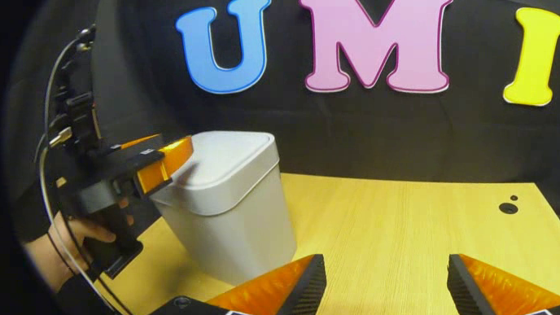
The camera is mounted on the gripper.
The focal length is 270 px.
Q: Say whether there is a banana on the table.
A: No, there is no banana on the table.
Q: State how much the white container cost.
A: Can't tell from the photo.
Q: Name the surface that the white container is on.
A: A light wooden tabletop.
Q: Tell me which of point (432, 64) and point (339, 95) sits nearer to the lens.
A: Point (432, 64)
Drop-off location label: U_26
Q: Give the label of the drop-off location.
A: The drop-off location label is U_26.
